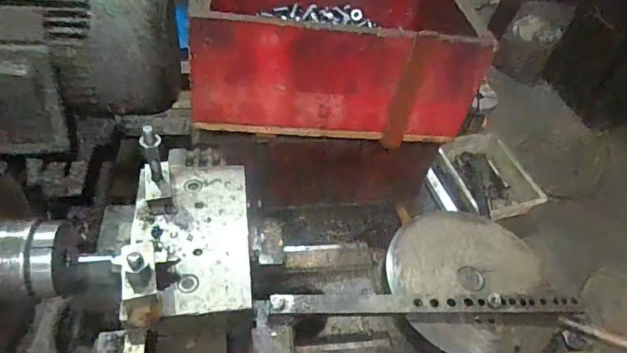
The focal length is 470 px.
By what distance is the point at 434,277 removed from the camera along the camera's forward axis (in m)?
0.530

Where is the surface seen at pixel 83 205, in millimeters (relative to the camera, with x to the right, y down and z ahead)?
(-359, 45, 742)

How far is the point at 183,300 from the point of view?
0.426 metres

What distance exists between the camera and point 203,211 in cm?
49.6

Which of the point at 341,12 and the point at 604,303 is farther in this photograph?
the point at 604,303

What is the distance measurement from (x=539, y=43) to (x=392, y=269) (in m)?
2.099

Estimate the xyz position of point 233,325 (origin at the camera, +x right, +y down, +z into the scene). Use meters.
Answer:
(-0.078, 0.144, 0.460)

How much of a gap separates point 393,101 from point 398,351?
303mm

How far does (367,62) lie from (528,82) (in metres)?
2.088

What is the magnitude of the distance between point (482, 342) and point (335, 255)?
18.2 cm

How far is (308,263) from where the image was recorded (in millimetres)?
559

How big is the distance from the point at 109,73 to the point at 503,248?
543 millimetres

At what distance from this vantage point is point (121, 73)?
0.628 metres

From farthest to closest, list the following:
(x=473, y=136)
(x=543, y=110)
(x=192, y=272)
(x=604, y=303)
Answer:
1. (x=543, y=110)
2. (x=604, y=303)
3. (x=473, y=136)
4. (x=192, y=272)

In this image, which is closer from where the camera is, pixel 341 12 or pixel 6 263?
pixel 6 263

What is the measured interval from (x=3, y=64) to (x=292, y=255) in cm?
39.4

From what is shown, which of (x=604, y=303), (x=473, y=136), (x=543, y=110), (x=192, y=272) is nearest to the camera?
(x=192, y=272)

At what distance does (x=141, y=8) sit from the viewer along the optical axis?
611 mm

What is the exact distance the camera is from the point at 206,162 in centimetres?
57.4

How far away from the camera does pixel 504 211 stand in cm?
80.2

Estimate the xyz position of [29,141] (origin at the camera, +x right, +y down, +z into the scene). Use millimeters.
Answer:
(-357, -44, 596)

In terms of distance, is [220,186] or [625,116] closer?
[220,186]

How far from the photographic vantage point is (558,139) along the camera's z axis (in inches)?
84.17
